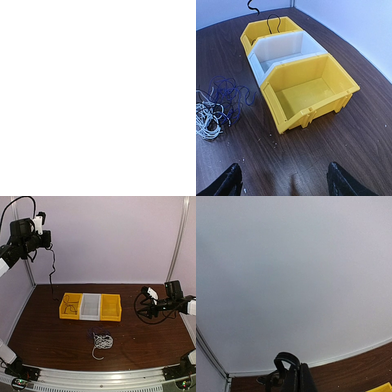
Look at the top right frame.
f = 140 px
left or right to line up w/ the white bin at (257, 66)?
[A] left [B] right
A
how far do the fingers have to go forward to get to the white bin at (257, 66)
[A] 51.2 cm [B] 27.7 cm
B
